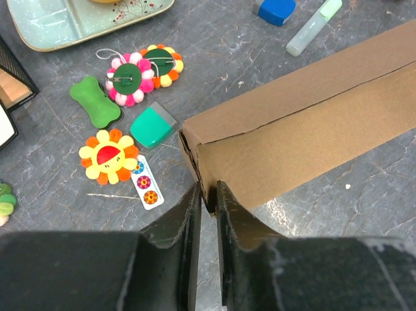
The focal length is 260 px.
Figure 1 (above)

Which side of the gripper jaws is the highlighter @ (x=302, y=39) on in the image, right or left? Right.
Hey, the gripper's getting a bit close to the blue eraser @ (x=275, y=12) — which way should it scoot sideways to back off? Left.
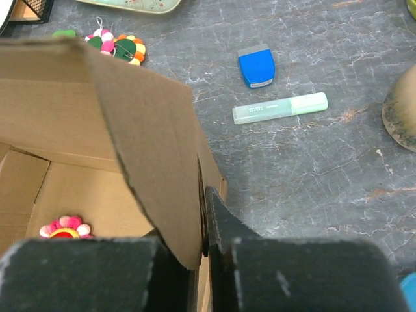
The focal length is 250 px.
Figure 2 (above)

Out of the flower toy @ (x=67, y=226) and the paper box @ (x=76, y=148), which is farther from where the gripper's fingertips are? The flower toy.
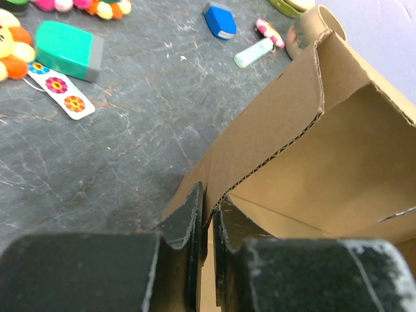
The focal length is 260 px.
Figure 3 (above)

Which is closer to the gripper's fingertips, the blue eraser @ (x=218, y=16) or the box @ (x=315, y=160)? The box.
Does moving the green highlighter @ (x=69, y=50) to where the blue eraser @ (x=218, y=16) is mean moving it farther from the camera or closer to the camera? Farther.
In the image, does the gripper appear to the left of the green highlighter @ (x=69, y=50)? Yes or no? No.
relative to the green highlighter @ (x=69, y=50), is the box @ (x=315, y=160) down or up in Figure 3 Down.
